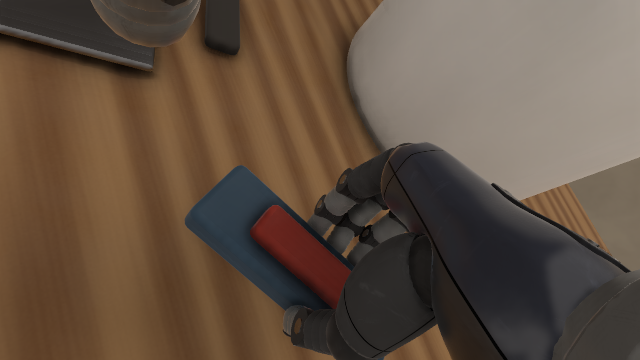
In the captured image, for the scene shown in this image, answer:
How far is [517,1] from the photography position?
270 millimetres

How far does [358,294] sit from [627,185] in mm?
2567

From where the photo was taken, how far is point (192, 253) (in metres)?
0.239

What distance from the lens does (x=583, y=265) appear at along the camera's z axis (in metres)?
0.068

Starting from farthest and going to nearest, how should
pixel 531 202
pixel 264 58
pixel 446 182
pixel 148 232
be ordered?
1. pixel 531 202
2. pixel 264 58
3. pixel 148 232
4. pixel 446 182

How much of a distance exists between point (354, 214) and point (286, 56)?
0.269m

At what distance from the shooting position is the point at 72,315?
0.618ft

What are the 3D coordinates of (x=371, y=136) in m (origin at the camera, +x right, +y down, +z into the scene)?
(0.067, -0.057, 0.418)

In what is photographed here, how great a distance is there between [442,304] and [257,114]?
0.285m

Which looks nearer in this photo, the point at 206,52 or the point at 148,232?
the point at 148,232

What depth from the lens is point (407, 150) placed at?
0.130 m

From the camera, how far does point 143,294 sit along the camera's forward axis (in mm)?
212

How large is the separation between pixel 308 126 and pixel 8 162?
250mm

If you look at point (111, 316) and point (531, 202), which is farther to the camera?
point (531, 202)

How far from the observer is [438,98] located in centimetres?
34.0

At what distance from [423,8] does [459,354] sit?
0.353m

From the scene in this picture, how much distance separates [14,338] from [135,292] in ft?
0.192

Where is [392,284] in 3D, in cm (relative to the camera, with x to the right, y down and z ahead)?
(2.1, 3.1, 9.5)

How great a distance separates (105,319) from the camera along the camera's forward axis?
19.6 centimetres

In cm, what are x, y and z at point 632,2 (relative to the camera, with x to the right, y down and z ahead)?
(22.3, -12.7, 22.9)

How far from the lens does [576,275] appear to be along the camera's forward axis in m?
0.066

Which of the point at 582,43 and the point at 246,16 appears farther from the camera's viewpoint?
the point at 246,16

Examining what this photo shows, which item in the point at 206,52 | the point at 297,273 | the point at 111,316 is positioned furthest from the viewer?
the point at 206,52
